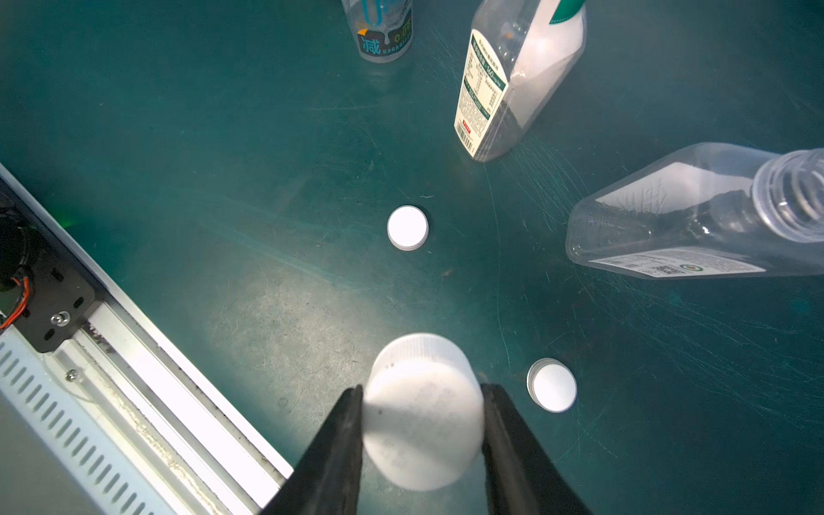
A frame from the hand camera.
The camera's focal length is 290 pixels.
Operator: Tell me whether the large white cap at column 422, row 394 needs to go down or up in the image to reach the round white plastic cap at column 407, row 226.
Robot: up
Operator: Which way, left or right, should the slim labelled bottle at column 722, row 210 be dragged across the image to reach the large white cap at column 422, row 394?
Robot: left
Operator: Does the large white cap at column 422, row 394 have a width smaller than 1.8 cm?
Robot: Nope.
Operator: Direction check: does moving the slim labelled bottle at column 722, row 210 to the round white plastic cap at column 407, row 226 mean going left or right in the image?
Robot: left
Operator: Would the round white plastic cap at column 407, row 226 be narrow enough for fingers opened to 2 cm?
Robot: Nope.
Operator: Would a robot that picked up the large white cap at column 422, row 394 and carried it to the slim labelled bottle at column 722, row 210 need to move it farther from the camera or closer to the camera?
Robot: farther
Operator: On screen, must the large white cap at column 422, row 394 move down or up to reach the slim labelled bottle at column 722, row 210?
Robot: up
